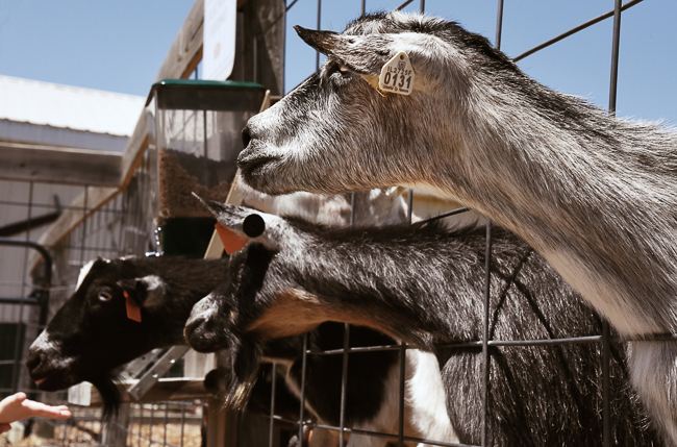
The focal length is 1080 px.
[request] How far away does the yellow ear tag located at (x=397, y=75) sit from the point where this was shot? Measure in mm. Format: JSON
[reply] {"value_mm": 1197}
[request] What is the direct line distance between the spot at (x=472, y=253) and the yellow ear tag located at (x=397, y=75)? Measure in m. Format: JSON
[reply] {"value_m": 0.389}
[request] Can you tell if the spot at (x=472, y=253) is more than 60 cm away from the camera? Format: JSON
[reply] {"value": true}
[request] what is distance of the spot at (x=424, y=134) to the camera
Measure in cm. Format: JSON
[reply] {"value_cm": 122.9}
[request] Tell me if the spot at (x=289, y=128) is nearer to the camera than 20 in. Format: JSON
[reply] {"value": false}
